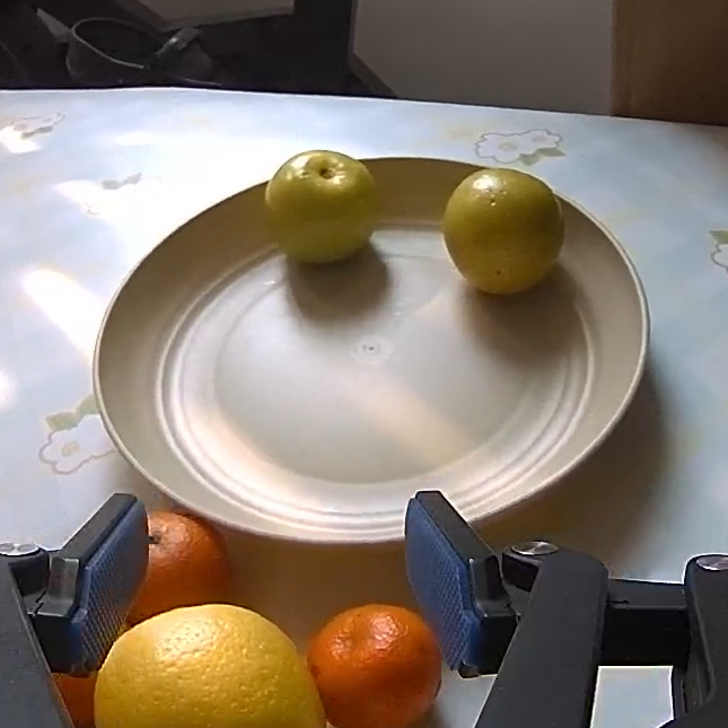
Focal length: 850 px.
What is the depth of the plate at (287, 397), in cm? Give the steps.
True size ≈ 19.3 cm
Opposite edges: (100, 412), (643, 292)
Size in pixels = √((643 − 100)² + (412 − 292)²) = 556 px
Depth = focal length × true size ÷ size in pixels = 850 × 19.3 ÷ 556 = 29.5 cm
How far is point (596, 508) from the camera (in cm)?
24.8
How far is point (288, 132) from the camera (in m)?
0.464
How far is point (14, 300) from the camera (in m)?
0.387
